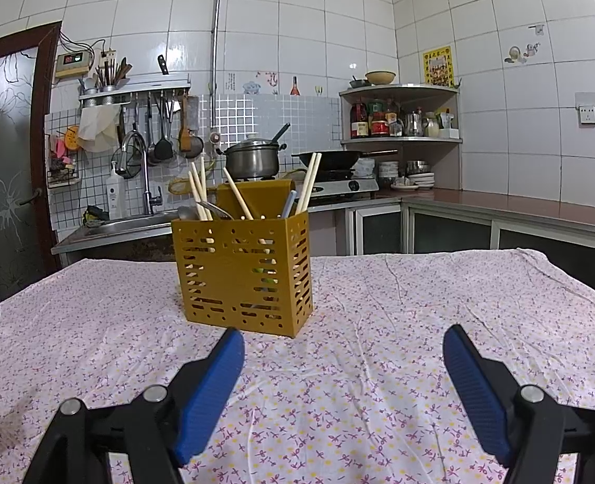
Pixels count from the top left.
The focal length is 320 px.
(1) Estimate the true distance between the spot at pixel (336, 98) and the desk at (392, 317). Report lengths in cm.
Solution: around 187.0 cm
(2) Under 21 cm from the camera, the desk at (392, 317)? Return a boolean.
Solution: false
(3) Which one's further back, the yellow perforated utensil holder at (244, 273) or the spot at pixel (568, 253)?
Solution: the spot at pixel (568, 253)
